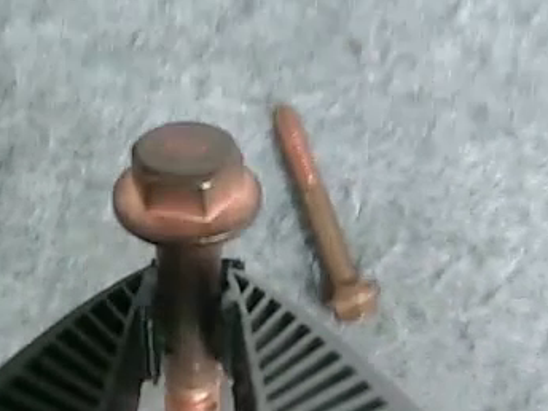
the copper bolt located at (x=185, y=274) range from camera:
4.7 in
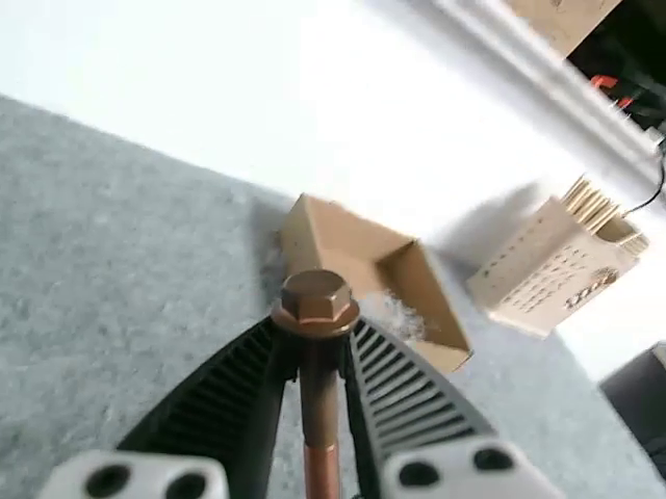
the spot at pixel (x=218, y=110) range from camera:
17.0 in
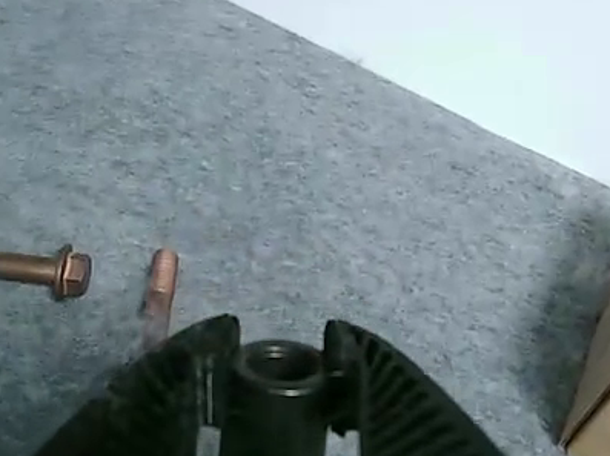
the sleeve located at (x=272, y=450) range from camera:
4.4 in
